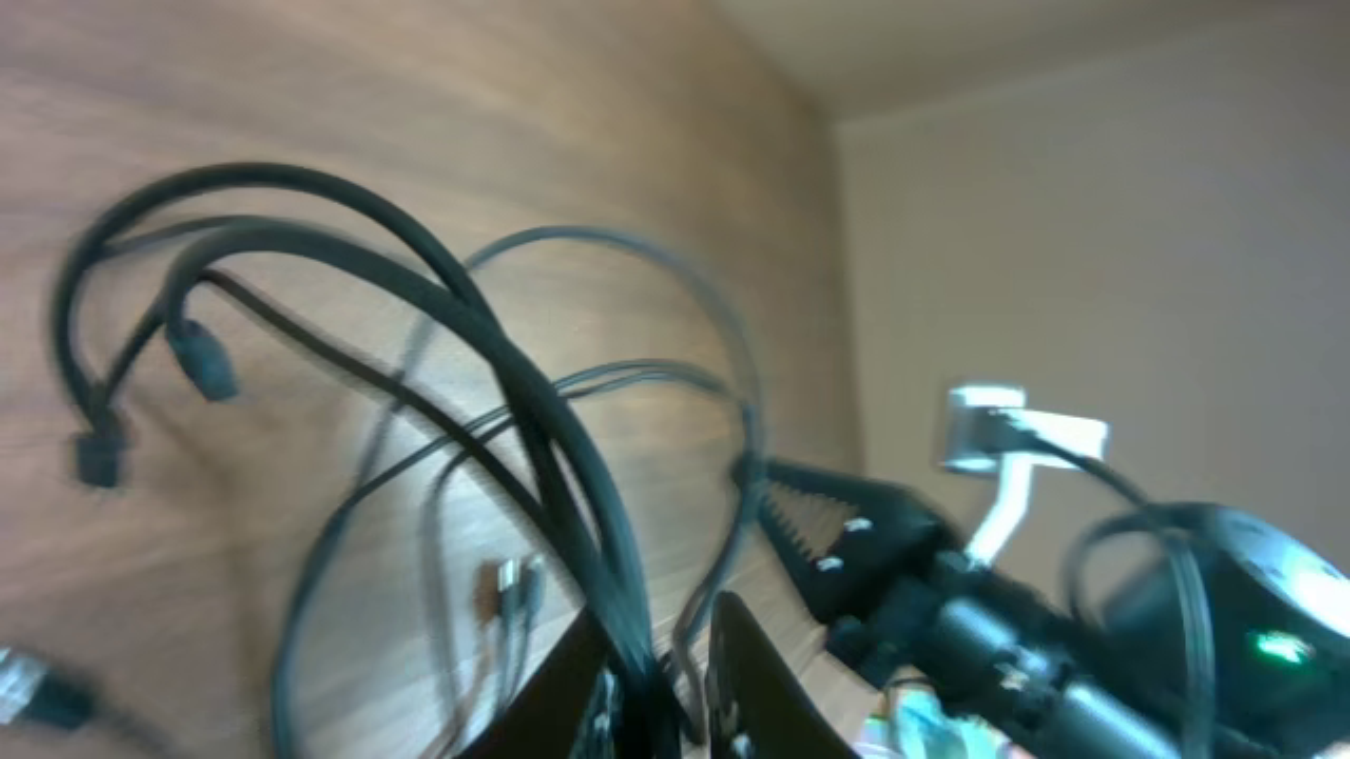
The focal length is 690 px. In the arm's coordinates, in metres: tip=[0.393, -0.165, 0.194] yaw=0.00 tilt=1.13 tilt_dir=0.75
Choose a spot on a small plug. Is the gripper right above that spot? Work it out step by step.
Small plug: at (199, 351)
Going straight down, the gripper lands at: (89, 562)
Offset right in the picture ≈ 0.019 m
Offset up in the picture ≈ 0.071 m
Picture right, in the arm's axes = (cos(yaw), sin(yaw)) = (cos(0.00), sin(0.00)) = (1.000, 0.000)
Picture up, in the arm's axes = (-sin(yaw), cos(yaw)) = (0.000, 1.000)
Move = offset right * picture right + offset up * picture up = 0.019 * (1.000, 0.000) + 0.071 * (0.000, 1.000) = (0.019, 0.071) m
Goal = tip + move = (0.393, -0.165) + (0.019, 0.071) = (0.412, -0.094) m
Distance to move = sqrt(0.019^2 + 0.071^2) = 0.073 m
Lined up (within 0.02 m)? 0.073 >= 0.02, so no
